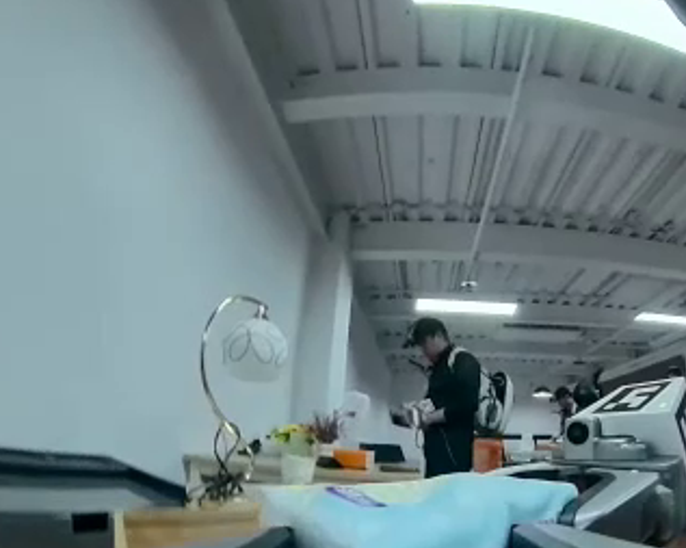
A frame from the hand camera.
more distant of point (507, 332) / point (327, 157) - point (507, 332)
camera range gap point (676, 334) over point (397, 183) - 0.48 metres
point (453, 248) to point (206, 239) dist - 2.10 metres
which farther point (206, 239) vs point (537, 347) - point (537, 347)
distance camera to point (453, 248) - 2.88 metres
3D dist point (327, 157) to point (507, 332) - 3.17 metres
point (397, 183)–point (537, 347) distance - 3.01 metres
